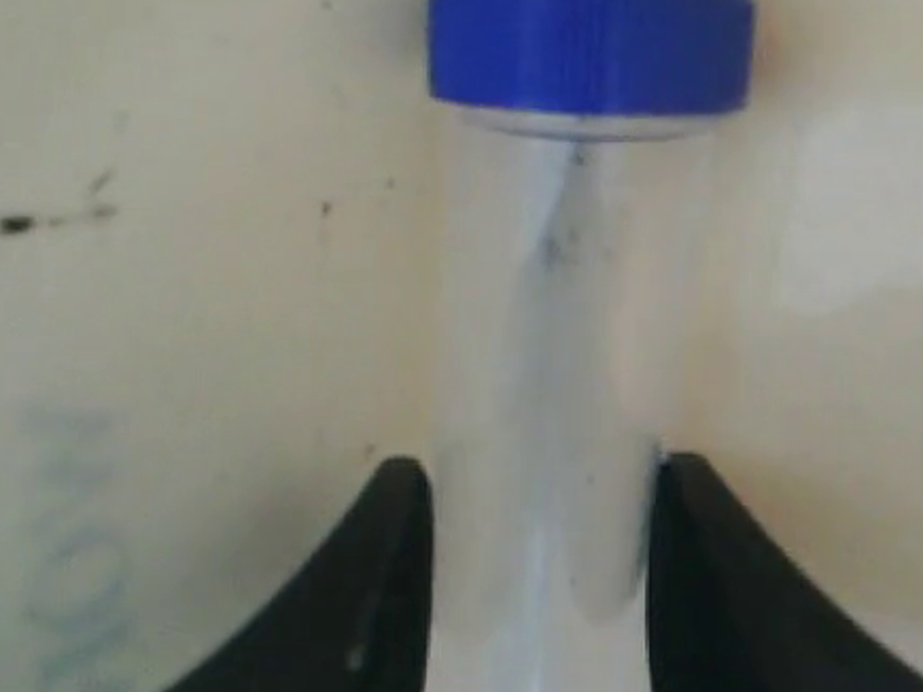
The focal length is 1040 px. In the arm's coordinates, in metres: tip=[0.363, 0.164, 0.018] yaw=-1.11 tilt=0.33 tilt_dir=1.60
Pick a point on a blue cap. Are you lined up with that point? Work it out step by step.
Blue cap: at (590, 41)
Spot straight below the gripper: (551, 516)
Gap right in the image ≈ 0.007 m
Gap up in the image ≈ 0.057 m
Image right, in the arm's axes = (cos(yaw), sin(yaw)) = (cos(-1.11), sin(-1.11)) = (0.445, -0.896)
Image up, in the arm's axes = (-sin(yaw), cos(yaw)) = (0.896, 0.445)
Move = gap right × image right + gap up × image up = 0.007 × (0.445, -0.896) + 0.057 × (0.896, 0.445) = (0.054, 0.019) m
New position = tip + move = (0.363, 0.164) + (0.054, 0.019) = (0.417, 0.183) m
Distance to move = √(0.054² + 0.019²) = 0.057 m
Lined up (within 0.02 m)? 0.057 ≥ 0.02, so no
